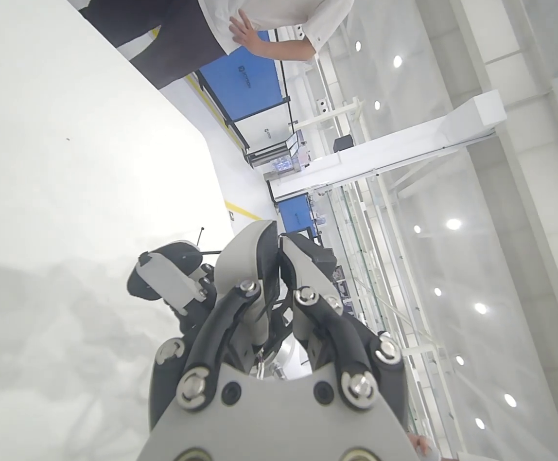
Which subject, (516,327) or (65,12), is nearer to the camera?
(65,12)

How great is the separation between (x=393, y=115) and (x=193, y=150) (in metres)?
3.996

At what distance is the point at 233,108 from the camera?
2751 mm

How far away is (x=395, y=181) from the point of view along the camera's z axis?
4.063 meters

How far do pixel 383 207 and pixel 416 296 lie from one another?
1.767 meters

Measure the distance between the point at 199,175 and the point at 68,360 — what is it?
0.476m

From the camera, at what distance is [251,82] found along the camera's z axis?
246.7 cm

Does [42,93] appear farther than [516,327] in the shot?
No

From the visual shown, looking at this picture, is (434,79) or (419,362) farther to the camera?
(419,362)

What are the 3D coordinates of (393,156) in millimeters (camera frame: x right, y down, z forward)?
(1429, -922, 2860)

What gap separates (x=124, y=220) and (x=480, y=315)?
13.674 feet

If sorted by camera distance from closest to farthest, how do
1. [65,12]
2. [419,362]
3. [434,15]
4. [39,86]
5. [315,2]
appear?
[39,86]
[65,12]
[315,2]
[434,15]
[419,362]

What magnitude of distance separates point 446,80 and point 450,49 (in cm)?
31.0

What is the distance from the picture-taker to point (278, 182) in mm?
3666

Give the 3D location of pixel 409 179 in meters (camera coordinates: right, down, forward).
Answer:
(2.156, -0.837, 3.789)

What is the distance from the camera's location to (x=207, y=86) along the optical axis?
238.4cm

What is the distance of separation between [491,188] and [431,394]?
4074 mm

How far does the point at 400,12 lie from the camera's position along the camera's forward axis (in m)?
2.923

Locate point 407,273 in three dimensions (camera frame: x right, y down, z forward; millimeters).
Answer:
(2398, 802, 4280)

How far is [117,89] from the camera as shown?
34.3cm

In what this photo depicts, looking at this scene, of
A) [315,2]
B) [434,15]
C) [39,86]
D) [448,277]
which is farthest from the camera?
[448,277]

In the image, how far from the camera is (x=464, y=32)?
2047mm

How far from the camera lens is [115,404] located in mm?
208
